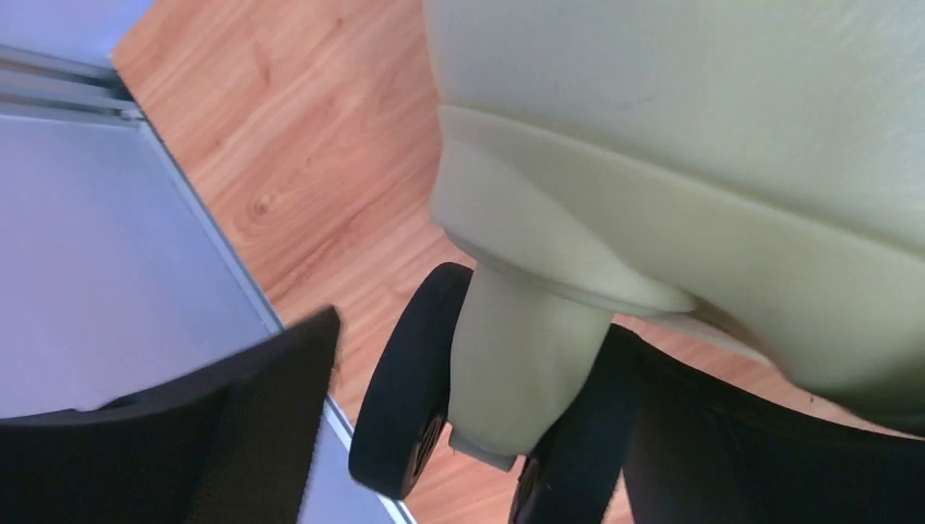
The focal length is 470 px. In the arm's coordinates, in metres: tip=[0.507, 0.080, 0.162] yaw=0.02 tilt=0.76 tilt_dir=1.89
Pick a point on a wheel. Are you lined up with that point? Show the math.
Wheel: pixel (409, 382)
Going straight down, the gripper lands at: (468, 325)
Offset right in the image: about 0.005 m (measured parallel to the ground, though from here the point appears left of the landing spot)
Offset up in the image: about 0.004 m
Image right, in the arm's axes = (cos(yaw), sin(yaw)) = (cos(0.02), sin(0.02)) = (1.000, 0.020)
Image up, in the arm's axes = (-sin(yaw), cos(yaw)) = (-0.020, 1.000)
Move = offset right * image right + offset up * image up = 0.005 * (1.000, 0.020) + 0.004 * (-0.020, 1.000) = (0.005, 0.004) m
Goal = tip + move = (0.507, 0.080) + (0.005, 0.004) = (0.512, 0.084) m
Distance to move = sqrt(0.005^2 + 0.004^2) = 0.006 m
Lined up (within 0.02 m)? 0.006 < 0.02, so yes
